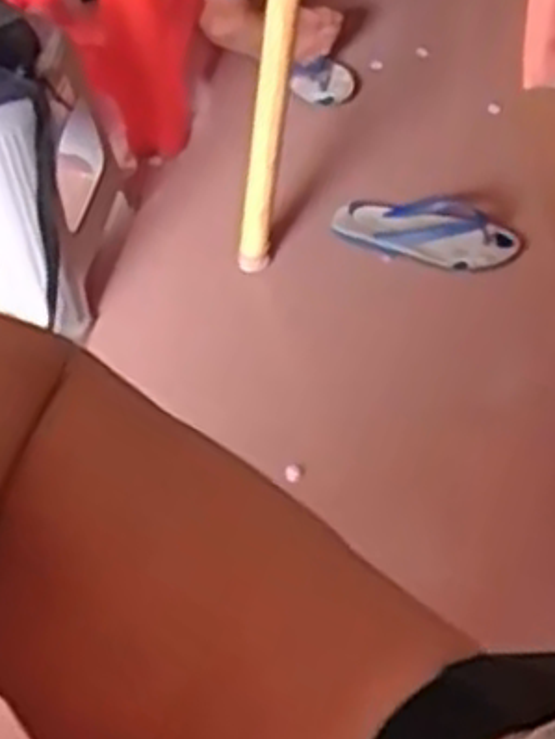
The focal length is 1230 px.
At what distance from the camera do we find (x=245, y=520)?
306 millimetres

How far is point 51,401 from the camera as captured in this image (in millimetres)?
329

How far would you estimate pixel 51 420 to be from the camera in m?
0.326

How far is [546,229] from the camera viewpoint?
1.611 metres

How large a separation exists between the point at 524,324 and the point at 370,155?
1.592 ft

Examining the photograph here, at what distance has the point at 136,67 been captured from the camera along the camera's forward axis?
66.18 inches

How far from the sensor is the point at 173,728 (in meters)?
0.284

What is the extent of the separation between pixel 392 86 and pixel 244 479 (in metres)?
1.666

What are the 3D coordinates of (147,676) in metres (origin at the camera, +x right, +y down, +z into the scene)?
(-0.030, 0.071, 0.292)

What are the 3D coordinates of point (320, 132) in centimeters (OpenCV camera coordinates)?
(6.8, -37.5, 192.3)

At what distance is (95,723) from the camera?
300mm

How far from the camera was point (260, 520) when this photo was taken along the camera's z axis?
0.308m

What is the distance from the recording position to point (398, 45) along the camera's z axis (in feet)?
6.328

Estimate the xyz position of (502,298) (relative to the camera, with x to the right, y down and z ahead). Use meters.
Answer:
(0.287, -0.092, 1.559)
